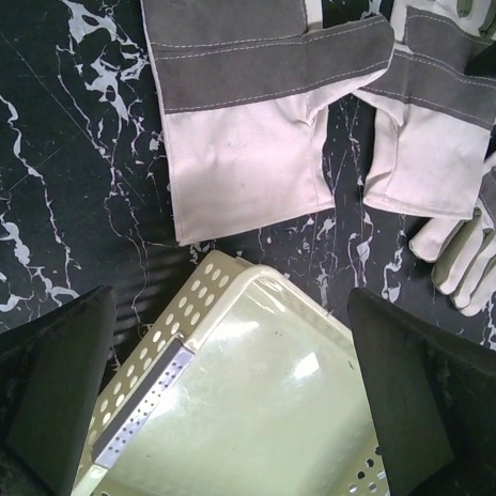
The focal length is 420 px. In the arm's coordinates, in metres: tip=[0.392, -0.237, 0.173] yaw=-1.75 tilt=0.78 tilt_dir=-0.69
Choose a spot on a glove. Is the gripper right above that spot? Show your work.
Glove: pixel (249, 73)
Where the gripper would land: (134, 227)
Error right in the picture ~ 0.077 m
Error up in the picture ~ 0.103 m
Picture right, in the arm's axes = (cos(yaw), sin(yaw)) = (cos(-1.75), sin(-1.75)) = (-0.178, -0.984)
Picture up, in the arm's axes = (-sin(yaw), cos(yaw)) = (0.984, -0.178)
Move = error right * picture right + error up * picture up = 0.077 * (-0.178, -0.984) + 0.103 * (0.984, -0.178) = (0.088, -0.094) m
Goal = tip + move = (0.392, -0.237) + (0.088, -0.094) = (0.480, -0.331) m
Length of the move = sqrt(0.088**2 + (-0.094)**2) = 0.129 m
Lined up (within 0.02 m)? 0.129 >= 0.02, so no
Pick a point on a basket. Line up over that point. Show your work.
Basket: pixel (237, 399)
Where the gripper would land: (134, 227)
Error right in the picture ~ 0.078 m
Error up in the picture ~ -0.151 m
Picture right, in the arm's axes = (cos(yaw), sin(yaw)) = (cos(-1.75), sin(-1.75)) = (-0.178, -0.984)
Picture up, in the arm's axes = (-sin(yaw), cos(yaw)) = (0.984, -0.178)
Move = error right * picture right + error up * picture up = 0.078 * (-0.178, -0.984) + (-0.151) * (0.984, -0.178) = (-0.162, -0.050) m
Goal = tip + move = (0.392, -0.237) + (-0.162, -0.050) = (0.230, -0.287) m
Length of the move = sqrt((-0.162)**2 + (-0.050)**2) = 0.170 m
Lined up to begin with (within 0.02 m)? 0.170 >= 0.02, so no
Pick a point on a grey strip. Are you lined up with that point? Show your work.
Grey strip: pixel (214, 15)
Where the gripper would land: (134, 227)
Error right in the picture ~ 0.053 m
Error up in the picture ~ 0.137 m
Picture right, in the arm's axes = (cos(yaw), sin(yaw)) = (cos(-1.75), sin(-1.75)) = (-0.178, -0.984)
Picture up, in the arm's axes = (-sin(yaw), cos(yaw)) = (0.984, -0.178)
Move = error right * picture right + error up * picture up = 0.053 * (-0.178, -0.984) + 0.137 * (0.984, -0.178) = (0.125, -0.077) m
Goal = tip + move = (0.392, -0.237) + (0.125, -0.077) = (0.517, -0.314) m
Length of the move = sqrt(0.125**2 + (-0.077)**2) = 0.147 m
Lined up (within 0.02 m)? 0.147 >= 0.02, so no
